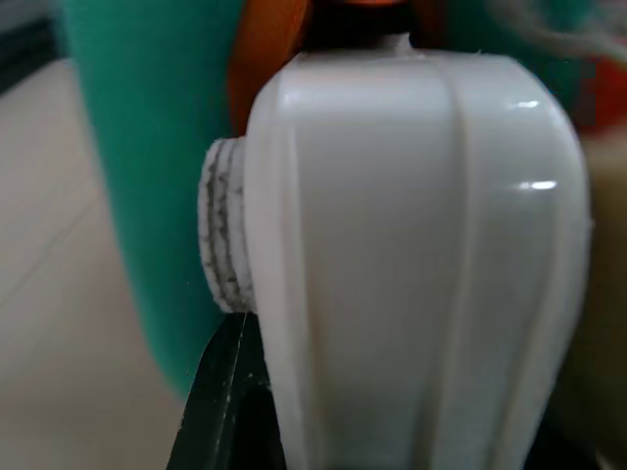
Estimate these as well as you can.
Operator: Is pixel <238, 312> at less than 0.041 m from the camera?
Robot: no
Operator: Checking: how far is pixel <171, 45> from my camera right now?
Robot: 0.071 m
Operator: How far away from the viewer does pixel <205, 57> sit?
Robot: 0.072 m
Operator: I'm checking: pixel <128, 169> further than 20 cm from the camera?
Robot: no
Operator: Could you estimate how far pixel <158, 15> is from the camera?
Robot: 0.069 m
